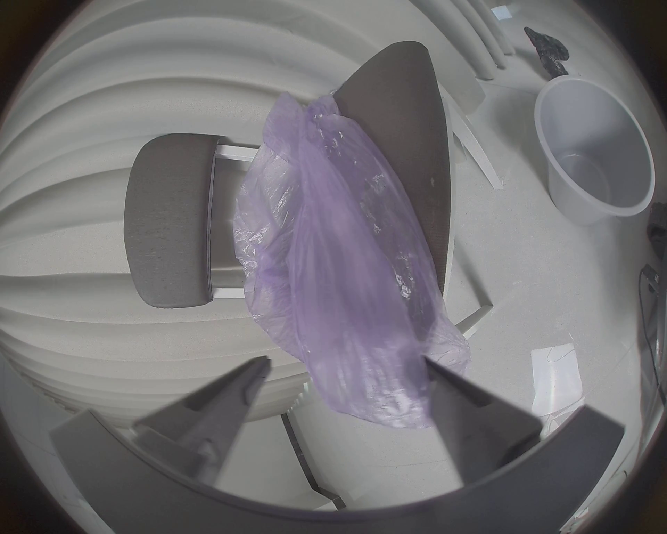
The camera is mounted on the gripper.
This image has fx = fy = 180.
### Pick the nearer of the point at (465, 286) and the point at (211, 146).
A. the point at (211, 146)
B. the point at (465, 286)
A. the point at (211, 146)

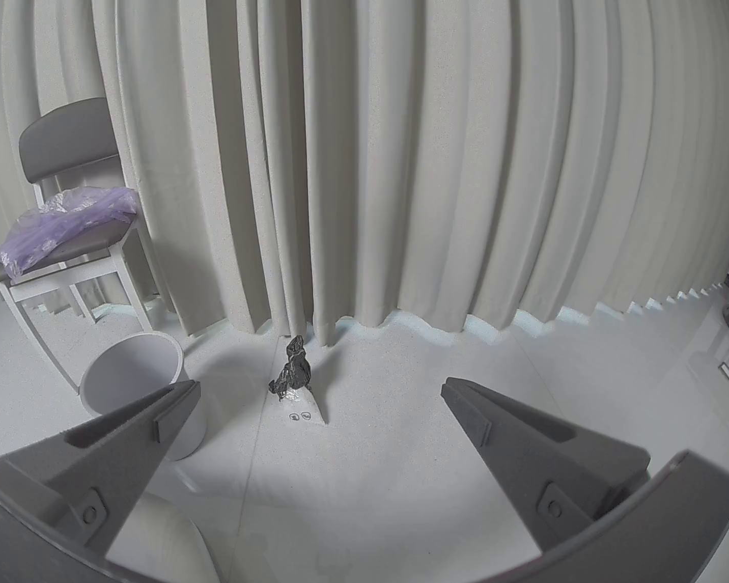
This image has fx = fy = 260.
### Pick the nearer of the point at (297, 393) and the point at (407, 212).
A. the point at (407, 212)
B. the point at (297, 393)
B. the point at (297, 393)

